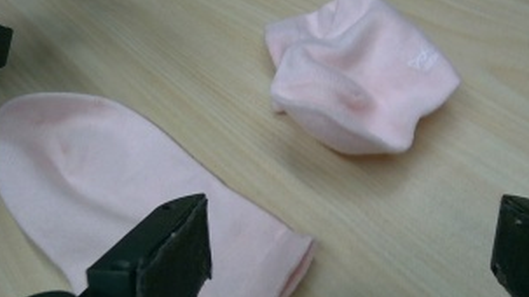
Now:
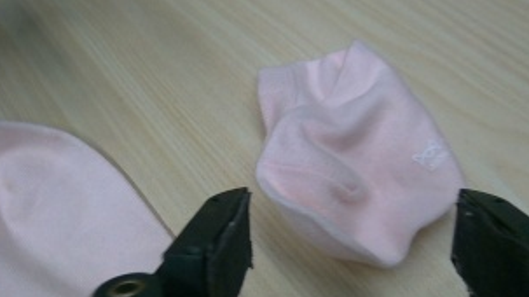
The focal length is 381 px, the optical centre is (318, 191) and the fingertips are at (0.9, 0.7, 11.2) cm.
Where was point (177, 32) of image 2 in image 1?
[190, 14]
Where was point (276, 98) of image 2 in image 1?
[282, 40]
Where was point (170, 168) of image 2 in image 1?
[197, 117]
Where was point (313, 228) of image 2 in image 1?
[323, 121]
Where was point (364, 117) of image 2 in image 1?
[360, 38]
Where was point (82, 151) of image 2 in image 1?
[121, 111]
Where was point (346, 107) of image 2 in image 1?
[343, 34]
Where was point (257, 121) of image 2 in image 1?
[268, 68]
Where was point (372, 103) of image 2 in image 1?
[366, 25]
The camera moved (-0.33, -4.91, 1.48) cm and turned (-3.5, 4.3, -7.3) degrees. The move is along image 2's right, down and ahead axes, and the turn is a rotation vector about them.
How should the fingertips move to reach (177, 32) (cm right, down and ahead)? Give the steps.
In image 1: (190, 14)
Lens distortion: small
Without the rotation = (190, 14) rotated by (3.5, -4.3, 7.3) degrees = (179, -38)
Parallax in y = -38 − 32 = -70 px
Pixels from centre = -38 − 191 = -229 px
Depth = (focal length × move down − pixels from centre × move ahead) ÷ parallax = (381 × (-4.91) − (-229) × 1.48) ÷ (-70) = (-1870.71 − (-338.92)) ÷ (-70) = -1531.79 ÷ (-70) = 21.9 cm
Right of the camera = (x − centre x) × depth ÷ focal length = (177 − 318) × 21.9 ÷ 381 = -8.1 cm
Down from the camera = (y − centre y) × depth ÷ focal length = (32 − 191) × 21.9 ÷ 381 = -9.1 cm
Offset = (right, down, depth) − fingertips = (-8.1, -9.1, 21.9) − (0.9, 0.7, 11.2) = (-9.0, -9.8, 10.7) cm
Between the fingers? no
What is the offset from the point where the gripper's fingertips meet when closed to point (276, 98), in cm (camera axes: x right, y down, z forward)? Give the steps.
In image 1: (282, 40)
Lens distortion: small
Without the rotation = (282, 40) rotated by (3.5, -4.3, 7.3) degrees = (273, 6)
Parallax in y = 6 − 98 = -92 px
Pixels from centre = 6 − 191 = -185 px
Depth = (focal length × move down − pixels from centre × move ahead) ÷ parallax = (381 × (-4.91) − (-185) × 1.48) ÷ (-92) = (-1870.71 − (-273.8)) ÷ (-92) = -1596.91 ÷ (-92) = 17.4 cm
Right of the camera = (x − centre x) × depth ÷ focal length = (276 − 318) × 17.4 ÷ 381 = -1.9 cm
Down from the camera = (y − centre y) × depth ÷ focal length = (98 − 191) × 17.4 ÷ 381 = -4.2 cm
Offset = (right, down, depth) − fingertips = (-1.9, -4.2, 17.4) − (0.9, 0.7, 11.2) = (-2.8, -4.9, 6.2) cm
Between the fingers? no
